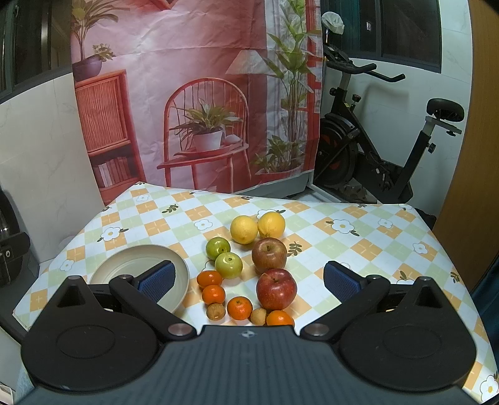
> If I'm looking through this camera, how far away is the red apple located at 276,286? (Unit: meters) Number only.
0.317
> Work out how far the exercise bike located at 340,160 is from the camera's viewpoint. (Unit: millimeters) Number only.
1402
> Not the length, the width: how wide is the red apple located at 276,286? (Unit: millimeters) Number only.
60
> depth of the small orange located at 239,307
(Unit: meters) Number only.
0.318
